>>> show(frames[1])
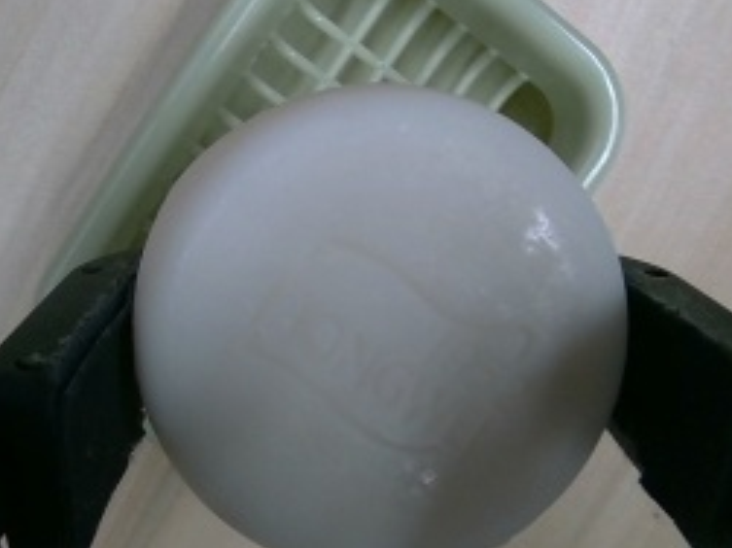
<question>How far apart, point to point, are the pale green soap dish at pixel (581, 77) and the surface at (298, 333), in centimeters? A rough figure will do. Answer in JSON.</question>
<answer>{"value_cm": 10}</answer>
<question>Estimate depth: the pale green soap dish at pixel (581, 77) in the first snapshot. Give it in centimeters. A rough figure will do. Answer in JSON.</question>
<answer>{"value_cm": 14}</answer>
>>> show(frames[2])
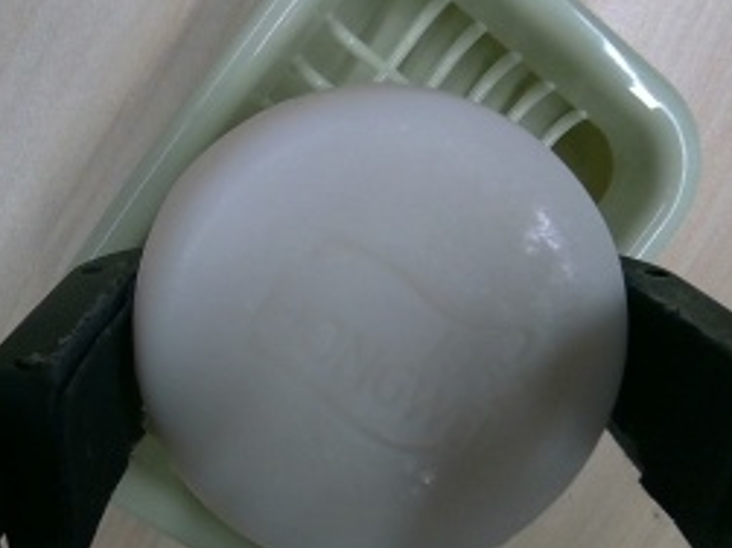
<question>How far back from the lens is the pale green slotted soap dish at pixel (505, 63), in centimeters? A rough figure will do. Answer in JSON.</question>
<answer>{"value_cm": 13}</answer>
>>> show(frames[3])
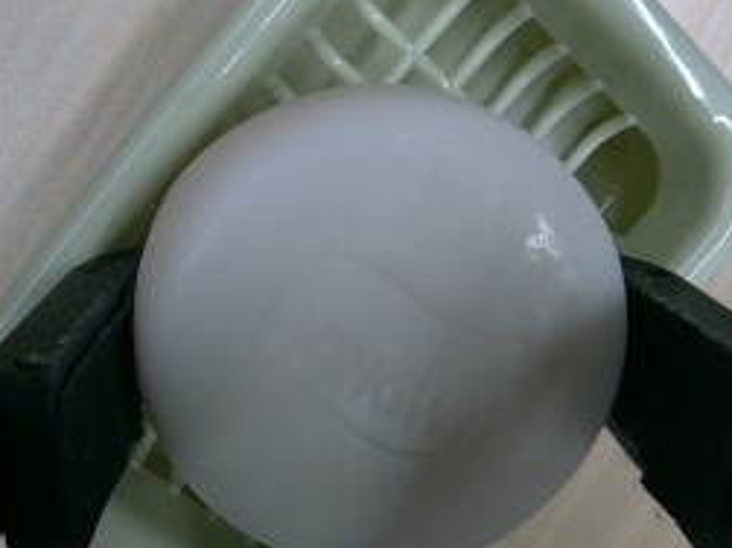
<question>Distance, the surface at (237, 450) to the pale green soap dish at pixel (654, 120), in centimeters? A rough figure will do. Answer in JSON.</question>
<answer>{"value_cm": 9}</answer>
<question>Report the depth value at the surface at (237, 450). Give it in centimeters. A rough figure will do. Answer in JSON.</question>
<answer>{"value_cm": 8}</answer>
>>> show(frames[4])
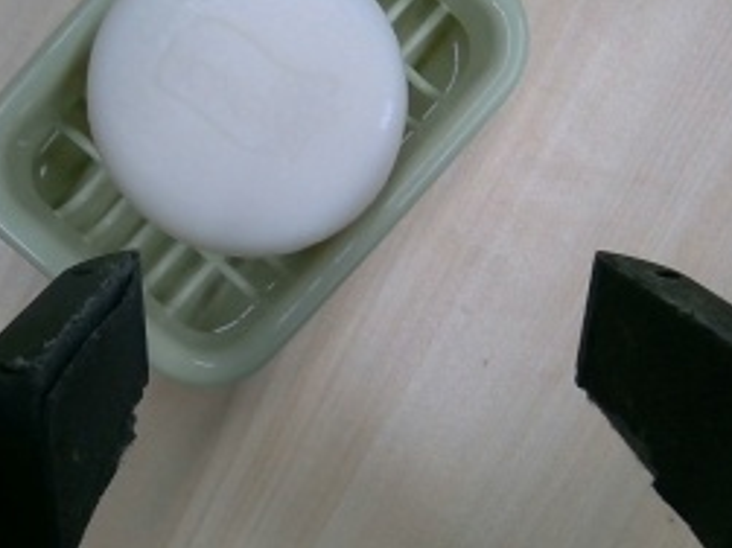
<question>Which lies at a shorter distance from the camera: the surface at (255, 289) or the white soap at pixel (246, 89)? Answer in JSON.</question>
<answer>{"value": "white soap at pixel (246, 89)"}</answer>
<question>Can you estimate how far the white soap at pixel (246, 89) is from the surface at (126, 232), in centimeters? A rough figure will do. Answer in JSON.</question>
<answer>{"value_cm": 7}</answer>
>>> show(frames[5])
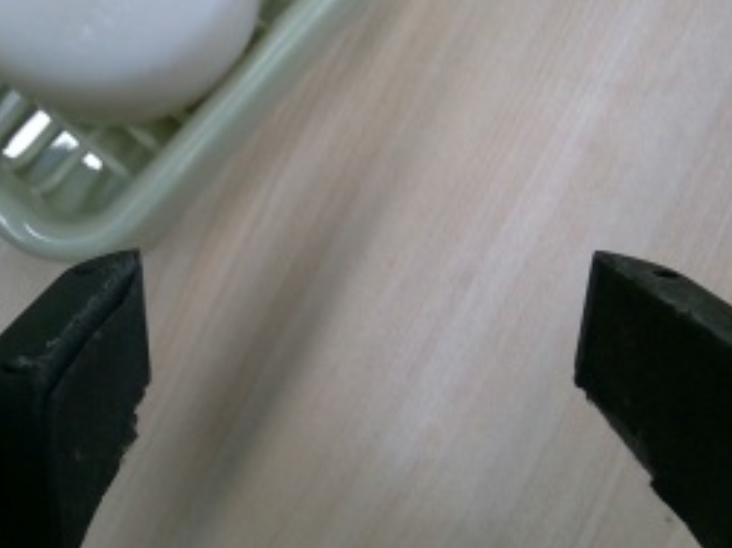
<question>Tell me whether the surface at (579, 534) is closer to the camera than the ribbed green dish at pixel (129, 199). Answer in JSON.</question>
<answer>{"value": false}</answer>
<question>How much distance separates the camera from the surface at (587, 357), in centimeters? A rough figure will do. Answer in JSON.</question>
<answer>{"value_cm": 10}</answer>
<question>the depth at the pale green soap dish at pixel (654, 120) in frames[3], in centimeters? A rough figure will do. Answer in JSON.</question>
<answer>{"value_cm": 11}</answer>
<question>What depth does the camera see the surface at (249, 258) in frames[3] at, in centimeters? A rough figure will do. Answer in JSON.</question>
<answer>{"value_cm": 7}</answer>
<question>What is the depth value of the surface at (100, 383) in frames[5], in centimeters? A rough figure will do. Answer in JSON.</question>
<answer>{"value_cm": 8}</answer>
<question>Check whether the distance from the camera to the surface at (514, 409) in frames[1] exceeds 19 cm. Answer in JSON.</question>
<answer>{"value": false}</answer>
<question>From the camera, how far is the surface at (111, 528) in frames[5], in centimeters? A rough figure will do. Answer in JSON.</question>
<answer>{"value_cm": 17}</answer>
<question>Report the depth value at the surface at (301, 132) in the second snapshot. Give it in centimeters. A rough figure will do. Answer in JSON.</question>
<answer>{"value_cm": 7}</answer>
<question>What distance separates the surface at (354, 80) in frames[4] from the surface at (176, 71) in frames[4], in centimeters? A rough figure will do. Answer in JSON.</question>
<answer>{"value_cm": 3}</answer>
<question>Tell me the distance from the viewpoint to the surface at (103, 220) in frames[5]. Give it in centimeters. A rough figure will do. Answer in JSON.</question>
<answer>{"value_cm": 13}</answer>
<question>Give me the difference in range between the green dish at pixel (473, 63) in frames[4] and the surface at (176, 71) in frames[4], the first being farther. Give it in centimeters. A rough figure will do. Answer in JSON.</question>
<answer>{"value_cm": 4}</answer>
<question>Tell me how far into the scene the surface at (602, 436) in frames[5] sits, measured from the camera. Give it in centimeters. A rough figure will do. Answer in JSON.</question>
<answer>{"value_cm": 19}</answer>
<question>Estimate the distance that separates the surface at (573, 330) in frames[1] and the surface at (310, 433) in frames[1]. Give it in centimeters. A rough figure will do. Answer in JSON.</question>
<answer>{"value_cm": 3}</answer>
